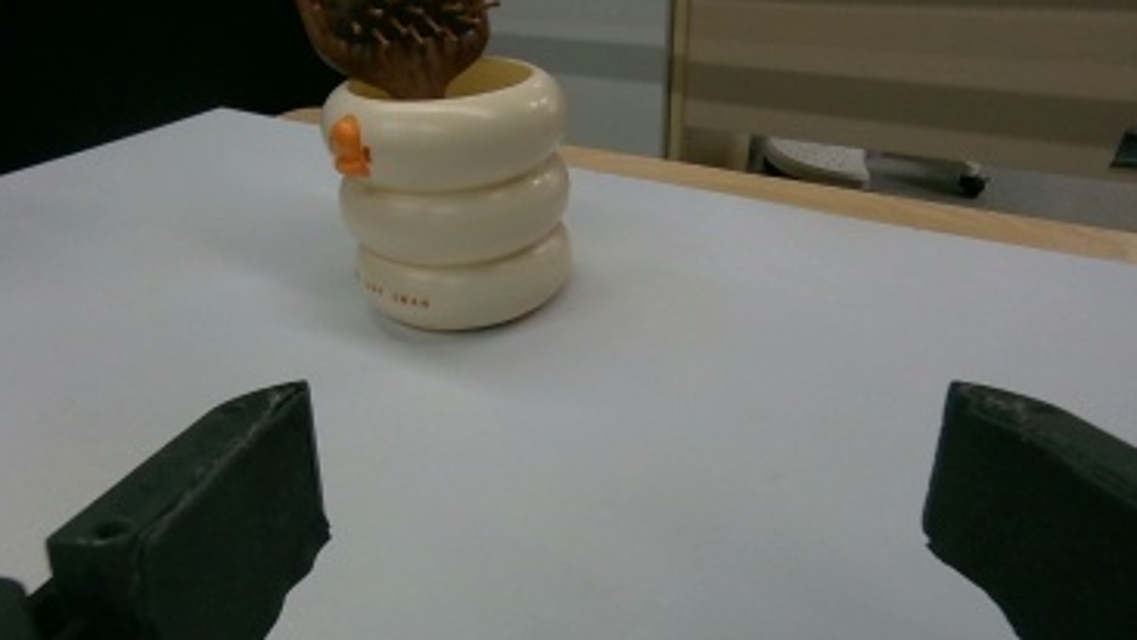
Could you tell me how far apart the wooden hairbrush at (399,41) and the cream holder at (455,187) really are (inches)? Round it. around 3 in
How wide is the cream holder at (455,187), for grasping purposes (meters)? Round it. around 0.10 m
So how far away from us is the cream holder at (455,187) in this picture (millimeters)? around 264 mm
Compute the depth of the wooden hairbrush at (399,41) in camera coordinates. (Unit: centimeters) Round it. around 27 cm
